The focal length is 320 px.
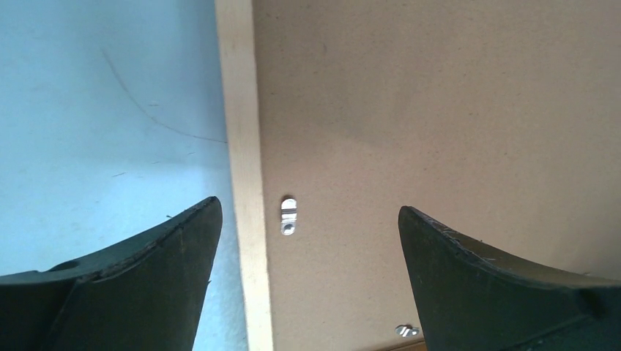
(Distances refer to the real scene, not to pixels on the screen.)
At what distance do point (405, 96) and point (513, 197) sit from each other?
120 mm

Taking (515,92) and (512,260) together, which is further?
(515,92)

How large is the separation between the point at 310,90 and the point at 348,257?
0.365ft

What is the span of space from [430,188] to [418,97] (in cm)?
5.9

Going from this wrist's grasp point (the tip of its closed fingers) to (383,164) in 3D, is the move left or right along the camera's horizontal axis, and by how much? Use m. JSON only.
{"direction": "right", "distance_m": 0.044}

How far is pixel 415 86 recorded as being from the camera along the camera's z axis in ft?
0.576

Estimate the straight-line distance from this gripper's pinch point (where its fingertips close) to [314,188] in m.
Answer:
0.037

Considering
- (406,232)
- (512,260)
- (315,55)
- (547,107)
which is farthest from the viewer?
(547,107)

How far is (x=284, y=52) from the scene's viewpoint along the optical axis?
0.504ft

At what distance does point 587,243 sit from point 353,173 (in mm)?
235

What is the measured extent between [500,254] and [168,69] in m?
0.151

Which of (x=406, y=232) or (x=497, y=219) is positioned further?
(x=497, y=219)

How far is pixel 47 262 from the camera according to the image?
0.160 metres

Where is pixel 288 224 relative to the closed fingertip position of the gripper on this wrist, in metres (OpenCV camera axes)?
(-0.012, 0.011, 0.040)

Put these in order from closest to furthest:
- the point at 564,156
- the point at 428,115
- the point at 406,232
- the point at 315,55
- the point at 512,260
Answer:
1. the point at 512,260
2. the point at 406,232
3. the point at 315,55
4. the point at 428,115
5. the point at 564,156

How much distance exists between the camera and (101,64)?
0.450 feet

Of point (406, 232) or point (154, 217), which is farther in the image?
point (154, 217)

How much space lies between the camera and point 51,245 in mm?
157

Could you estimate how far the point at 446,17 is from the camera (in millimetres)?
167

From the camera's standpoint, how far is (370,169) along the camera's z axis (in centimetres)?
18.7

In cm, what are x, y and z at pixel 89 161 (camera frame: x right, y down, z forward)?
(-10.6, -0.7, 14.9)

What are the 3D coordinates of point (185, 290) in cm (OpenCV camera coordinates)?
(-4.4, 4.0, 10.9)

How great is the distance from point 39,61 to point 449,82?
7.85 inches

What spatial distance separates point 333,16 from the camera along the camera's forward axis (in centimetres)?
15.4

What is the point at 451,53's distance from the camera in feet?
0.572

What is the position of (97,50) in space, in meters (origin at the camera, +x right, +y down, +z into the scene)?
(-0.093, -0.055, 0.135)

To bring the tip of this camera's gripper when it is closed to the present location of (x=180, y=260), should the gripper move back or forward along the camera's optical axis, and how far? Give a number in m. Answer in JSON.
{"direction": "back", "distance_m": 0.044}
